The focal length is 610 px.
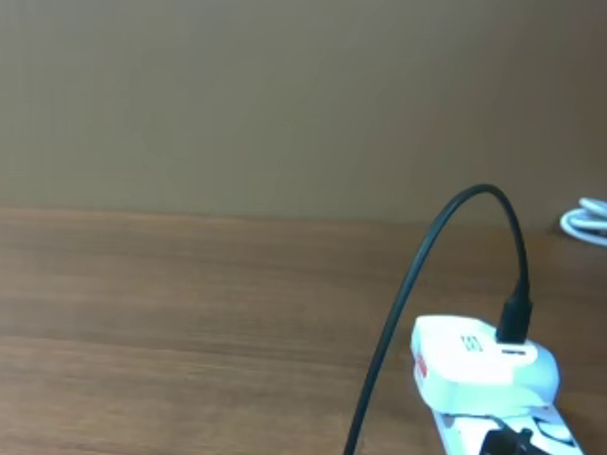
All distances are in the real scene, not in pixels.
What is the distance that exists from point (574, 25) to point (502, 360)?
0.370 metres

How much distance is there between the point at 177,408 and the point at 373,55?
37.6 cm

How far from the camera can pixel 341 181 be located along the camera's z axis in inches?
25.16

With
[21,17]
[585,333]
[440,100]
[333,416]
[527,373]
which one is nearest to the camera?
[527,373]

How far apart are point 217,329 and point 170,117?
0.245 metres

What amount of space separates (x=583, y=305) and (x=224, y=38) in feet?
1.248

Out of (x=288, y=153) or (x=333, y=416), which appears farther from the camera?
(x=288, y=153)

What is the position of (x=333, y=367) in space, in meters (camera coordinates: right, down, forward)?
(0.019, 0.095, 0.425)

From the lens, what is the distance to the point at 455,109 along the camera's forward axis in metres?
0.618

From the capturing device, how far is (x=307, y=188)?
2.096 feet

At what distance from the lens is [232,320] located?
464 millimetres

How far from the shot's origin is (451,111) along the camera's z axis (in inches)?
24.35

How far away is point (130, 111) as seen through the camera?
58.8cm

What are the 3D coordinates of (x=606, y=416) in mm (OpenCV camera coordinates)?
(182, 116, 414)

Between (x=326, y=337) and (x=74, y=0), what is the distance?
0.379 meters

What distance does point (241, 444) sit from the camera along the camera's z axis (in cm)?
34.8

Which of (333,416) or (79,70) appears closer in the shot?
(333,416)

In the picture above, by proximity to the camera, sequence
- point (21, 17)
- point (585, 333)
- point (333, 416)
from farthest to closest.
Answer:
point (21, 17)
point (585, 333)
point (333, 416)

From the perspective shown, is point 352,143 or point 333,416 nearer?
point 333,416

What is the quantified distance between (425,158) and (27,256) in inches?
15.57

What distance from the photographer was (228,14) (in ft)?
1.833

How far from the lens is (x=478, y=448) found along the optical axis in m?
0.337

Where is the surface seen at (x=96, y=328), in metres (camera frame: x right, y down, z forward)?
(-0.153, 0.075, 0.432)
